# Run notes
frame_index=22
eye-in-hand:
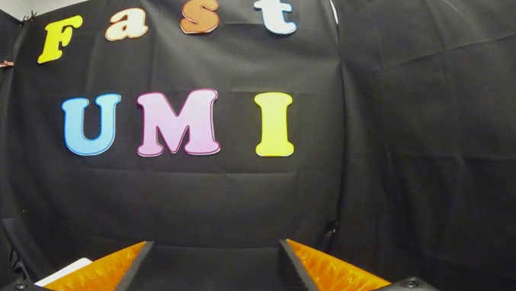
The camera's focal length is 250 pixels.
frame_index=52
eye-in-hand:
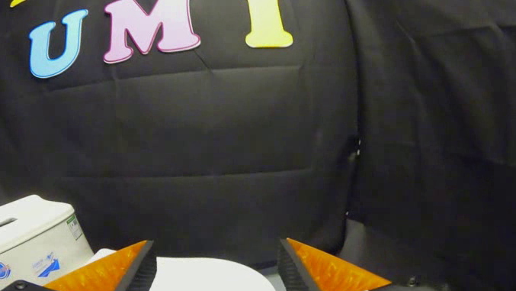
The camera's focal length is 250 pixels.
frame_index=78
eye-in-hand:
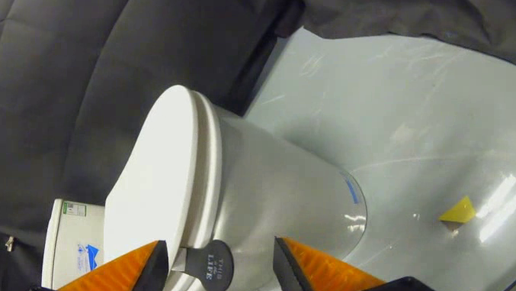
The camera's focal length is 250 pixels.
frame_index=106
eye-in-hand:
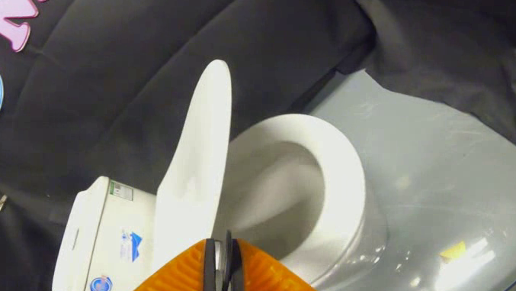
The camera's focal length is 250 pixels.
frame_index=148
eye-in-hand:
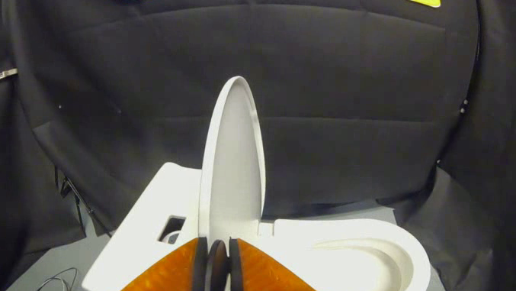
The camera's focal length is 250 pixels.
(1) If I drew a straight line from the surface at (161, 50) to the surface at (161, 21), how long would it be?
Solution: ~11.8cm.
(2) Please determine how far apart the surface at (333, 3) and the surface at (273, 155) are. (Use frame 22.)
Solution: ~103.5cm.
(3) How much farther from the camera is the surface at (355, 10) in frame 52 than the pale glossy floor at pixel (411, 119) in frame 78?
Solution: 28.5cm.
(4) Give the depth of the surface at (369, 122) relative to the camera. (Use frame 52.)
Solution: ~80.6cm.
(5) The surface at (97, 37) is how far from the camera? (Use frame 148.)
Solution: ~66.7cm.
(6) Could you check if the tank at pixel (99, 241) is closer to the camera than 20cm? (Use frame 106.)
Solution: No.
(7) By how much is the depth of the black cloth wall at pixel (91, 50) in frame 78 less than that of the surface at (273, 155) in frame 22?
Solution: 48.3cm.
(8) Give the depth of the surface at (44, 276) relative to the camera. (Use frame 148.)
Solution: ~69.1cm.
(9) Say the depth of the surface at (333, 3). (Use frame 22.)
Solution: ~111.8cm.
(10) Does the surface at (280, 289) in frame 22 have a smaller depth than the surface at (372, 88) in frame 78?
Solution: No.
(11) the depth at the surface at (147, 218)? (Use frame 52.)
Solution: ~87.8cm.
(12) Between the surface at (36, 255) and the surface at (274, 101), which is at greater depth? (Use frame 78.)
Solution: The surface at (36, 255).
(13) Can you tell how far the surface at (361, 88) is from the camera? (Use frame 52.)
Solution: ~83.1cm.
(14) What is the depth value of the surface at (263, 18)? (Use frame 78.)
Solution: ~76.7cm.
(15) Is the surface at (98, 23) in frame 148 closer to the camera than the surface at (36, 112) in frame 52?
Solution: Yes.
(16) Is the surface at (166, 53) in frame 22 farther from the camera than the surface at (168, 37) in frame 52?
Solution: Yes.
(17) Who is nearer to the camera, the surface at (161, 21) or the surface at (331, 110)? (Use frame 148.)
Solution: The surface at (161, 21).
